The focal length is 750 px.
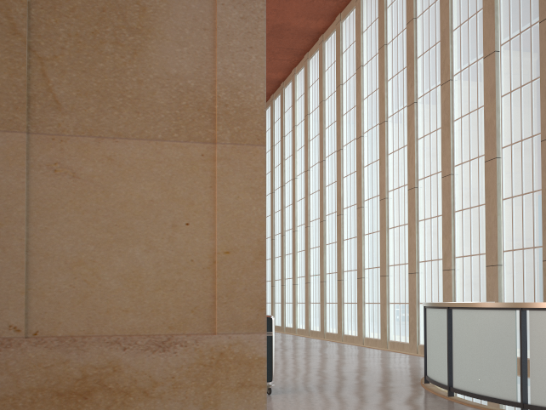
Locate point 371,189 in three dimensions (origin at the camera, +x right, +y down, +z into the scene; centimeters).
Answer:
(473, -75, 3618)

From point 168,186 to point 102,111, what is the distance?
3.35 ft

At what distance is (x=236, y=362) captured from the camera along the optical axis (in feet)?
26.5

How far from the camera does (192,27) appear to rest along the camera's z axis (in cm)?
846

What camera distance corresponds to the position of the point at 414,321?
30138 millimetres

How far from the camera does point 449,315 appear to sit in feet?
44.8

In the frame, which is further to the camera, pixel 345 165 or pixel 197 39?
pixel 345 165

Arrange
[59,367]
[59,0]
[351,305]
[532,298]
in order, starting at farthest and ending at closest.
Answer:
[351,305]
[532,298]
[59,0]
[59,367]

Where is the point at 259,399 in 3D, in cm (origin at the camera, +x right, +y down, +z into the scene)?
(-15, 211, 807)

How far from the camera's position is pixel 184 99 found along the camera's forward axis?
833 cm

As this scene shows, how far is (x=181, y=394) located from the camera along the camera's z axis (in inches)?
311

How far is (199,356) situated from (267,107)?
172ft

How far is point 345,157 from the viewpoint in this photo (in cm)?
4024

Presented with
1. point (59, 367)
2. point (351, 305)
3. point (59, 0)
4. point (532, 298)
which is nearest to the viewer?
point (59, 367)

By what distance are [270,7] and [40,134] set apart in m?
34.5

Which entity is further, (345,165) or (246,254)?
(345,165)

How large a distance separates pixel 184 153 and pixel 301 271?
40584mm

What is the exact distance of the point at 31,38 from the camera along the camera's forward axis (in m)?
8.07

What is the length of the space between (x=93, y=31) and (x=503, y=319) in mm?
7530

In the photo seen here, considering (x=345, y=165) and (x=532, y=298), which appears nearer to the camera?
(x=532, y=298)

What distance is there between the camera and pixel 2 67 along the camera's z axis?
26.0 ft

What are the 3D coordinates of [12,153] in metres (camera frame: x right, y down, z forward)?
(-2.61, -0.50, 7.85)

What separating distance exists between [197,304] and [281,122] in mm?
46787
